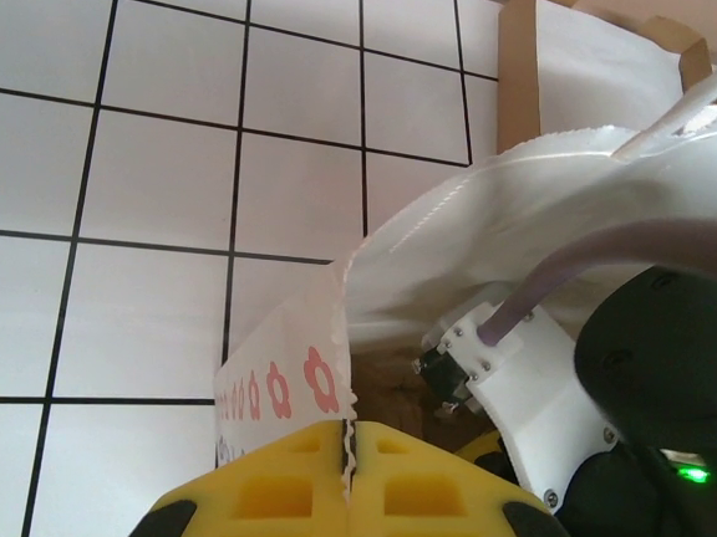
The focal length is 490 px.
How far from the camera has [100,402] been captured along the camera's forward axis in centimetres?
28.8

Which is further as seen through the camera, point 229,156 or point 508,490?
point 229,156

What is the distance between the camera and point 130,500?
0.279m

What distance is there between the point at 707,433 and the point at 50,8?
1.452ft

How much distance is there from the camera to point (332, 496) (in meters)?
0.066

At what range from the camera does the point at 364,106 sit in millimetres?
414

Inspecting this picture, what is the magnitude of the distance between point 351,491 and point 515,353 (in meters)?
0.119

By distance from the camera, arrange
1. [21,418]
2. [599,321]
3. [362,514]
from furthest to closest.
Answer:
[21,418]
[599,321]
[362,514]

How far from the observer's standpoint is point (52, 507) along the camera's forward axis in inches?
10.46

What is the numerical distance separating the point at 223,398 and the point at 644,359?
0.221 metres

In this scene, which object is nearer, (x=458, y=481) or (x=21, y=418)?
(x=458, y=481)

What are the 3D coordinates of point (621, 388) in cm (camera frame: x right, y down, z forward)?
(5.6, 2.5, 10.5)

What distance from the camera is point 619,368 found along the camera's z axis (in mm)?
111

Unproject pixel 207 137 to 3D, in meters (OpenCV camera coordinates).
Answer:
(-0.112, -0.097, 0.359)

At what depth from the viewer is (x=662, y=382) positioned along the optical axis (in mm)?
99

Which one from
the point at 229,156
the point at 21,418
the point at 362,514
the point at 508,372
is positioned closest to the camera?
the point at 362,514

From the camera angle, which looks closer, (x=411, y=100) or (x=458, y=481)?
(x=458, y=481)

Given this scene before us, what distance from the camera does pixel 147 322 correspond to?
0.309 meters

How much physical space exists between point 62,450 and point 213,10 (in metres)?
0.339

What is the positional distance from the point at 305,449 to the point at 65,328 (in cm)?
27.2

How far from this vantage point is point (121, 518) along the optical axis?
0.902ft

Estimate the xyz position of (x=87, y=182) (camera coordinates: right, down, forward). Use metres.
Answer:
(-0.181, -0.058, 0.321)

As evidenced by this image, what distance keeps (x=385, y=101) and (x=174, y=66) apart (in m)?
0.172
